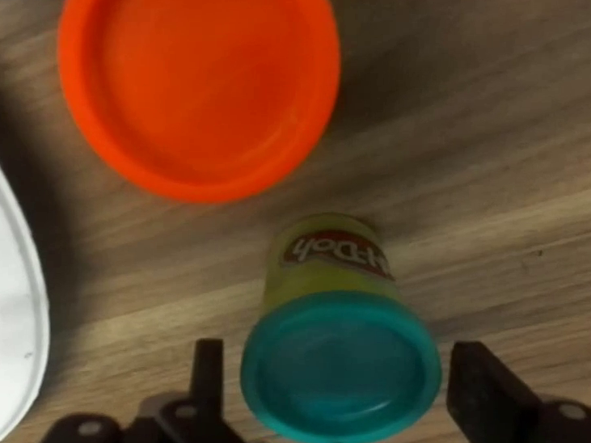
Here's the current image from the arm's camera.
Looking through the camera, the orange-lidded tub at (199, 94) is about 112 mm away.
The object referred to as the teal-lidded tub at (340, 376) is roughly 65 mm long.
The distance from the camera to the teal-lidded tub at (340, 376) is 145 mm.
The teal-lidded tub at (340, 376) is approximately 43 mm in width.
